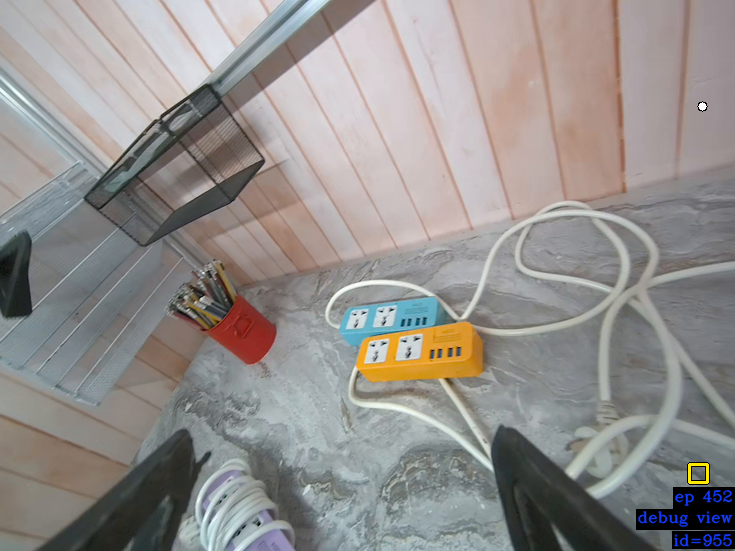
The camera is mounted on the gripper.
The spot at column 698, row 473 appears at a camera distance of 24.2cm.
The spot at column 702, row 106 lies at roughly 36.9cm from the camera.
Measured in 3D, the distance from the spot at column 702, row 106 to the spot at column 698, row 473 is 36.1cm.
